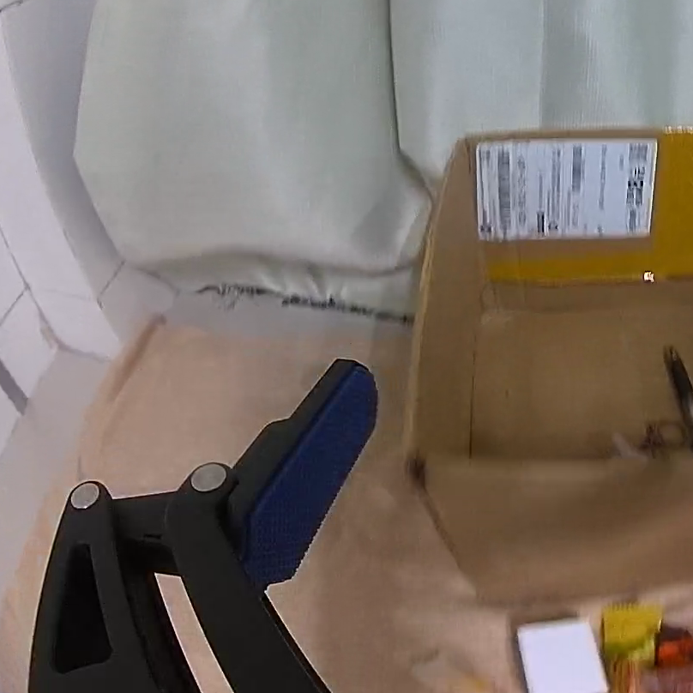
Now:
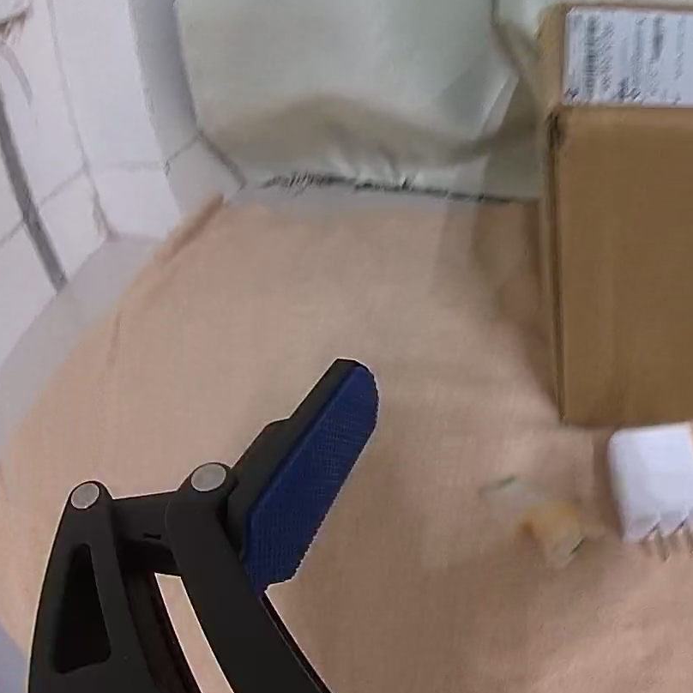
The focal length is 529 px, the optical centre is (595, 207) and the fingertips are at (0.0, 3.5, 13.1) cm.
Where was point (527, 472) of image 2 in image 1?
[449, 647]
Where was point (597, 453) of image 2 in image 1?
[509, 632]
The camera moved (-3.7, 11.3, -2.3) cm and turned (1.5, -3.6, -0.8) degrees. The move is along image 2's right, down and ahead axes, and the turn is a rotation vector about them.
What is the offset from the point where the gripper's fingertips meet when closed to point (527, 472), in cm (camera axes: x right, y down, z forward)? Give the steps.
In image 1: (449, 647)
Lens distortion: too large to triangulate
Estimated depth ≈ 22.3 cm
Right of the camera ≈ -3.2 cm
Down from the camera ≈ 12.3 cm
From the fingertips = (right, down, depth) − fingertips = (-3.2, 12.3, 22.3) − (0.0, 3.5, 13.1) = (-3.2, 8.8, 9.2) cm
Between the fingers? no
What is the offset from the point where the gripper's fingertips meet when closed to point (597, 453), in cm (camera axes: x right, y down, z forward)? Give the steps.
In image 1: (509, 632)
Lens distortion: too large to triangulate
Estimated depth ≈ 23.5 cm
Right of the camera ≈ 0.1 cm
Down from the camera ≈ 11.8 cm
From the fingertips = (right, down, depth) − fingertips = (0.1, 11.8, 23.5) − (0.0, 3.5, 13.1) = (0.1, 8.3, 10.4) cm
Between the fingers? no
